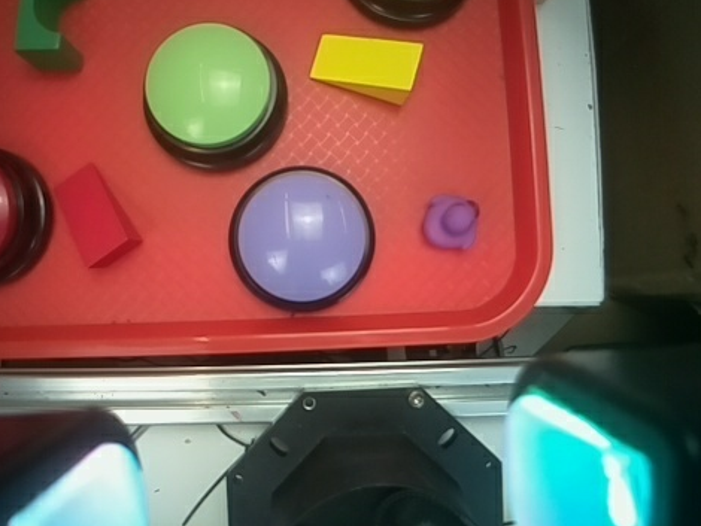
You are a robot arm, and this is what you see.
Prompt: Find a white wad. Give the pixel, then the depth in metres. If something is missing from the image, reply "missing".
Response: missing

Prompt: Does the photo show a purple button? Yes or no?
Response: yes

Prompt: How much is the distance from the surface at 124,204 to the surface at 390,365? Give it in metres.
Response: 0.183 metres

